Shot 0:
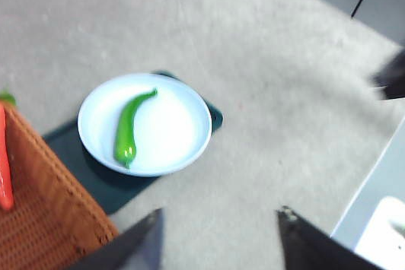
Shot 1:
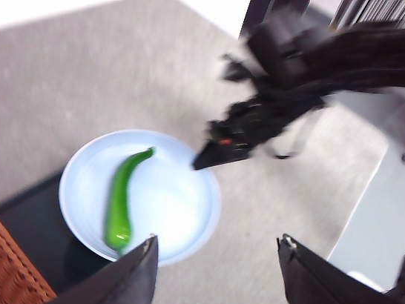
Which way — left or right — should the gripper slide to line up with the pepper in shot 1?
left

